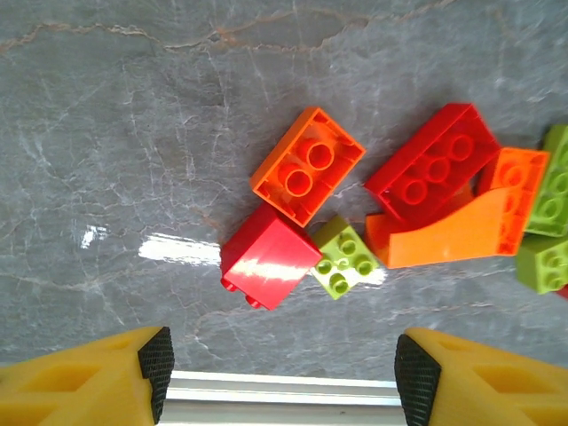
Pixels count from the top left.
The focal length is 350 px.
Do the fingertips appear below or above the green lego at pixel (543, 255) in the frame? Below
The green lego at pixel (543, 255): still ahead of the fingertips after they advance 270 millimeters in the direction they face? No
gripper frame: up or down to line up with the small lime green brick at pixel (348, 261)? Down
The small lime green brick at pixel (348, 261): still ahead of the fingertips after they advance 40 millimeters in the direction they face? Yes
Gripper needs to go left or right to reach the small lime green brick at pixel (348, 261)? Right
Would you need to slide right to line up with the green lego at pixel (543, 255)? Yes
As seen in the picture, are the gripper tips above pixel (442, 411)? Yes
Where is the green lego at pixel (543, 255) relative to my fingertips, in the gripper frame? 159 millimeters to the right / 43 millimeters down / 113 millimeters forward
